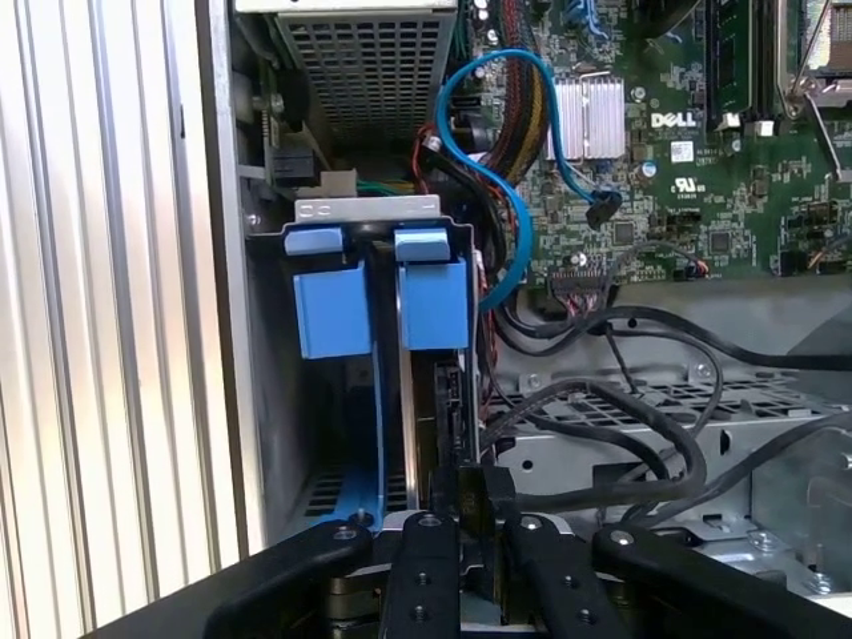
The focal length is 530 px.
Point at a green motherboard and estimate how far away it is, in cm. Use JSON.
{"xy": [692, 226], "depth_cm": 30.2}
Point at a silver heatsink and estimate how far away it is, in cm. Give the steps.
Position in the image: (586, 119)
Edges: (591, 76), (591, 159)
Apparent size = 159 − 76 = 83 px
Actual size ≈ 4.5 cm
Distance from the camera = focal length × actual size / apparent size = 530 × 4.5 / 83 = 28.7 cm
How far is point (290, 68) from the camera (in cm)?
18.0
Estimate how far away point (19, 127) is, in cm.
29.5
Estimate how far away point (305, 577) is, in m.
0.10
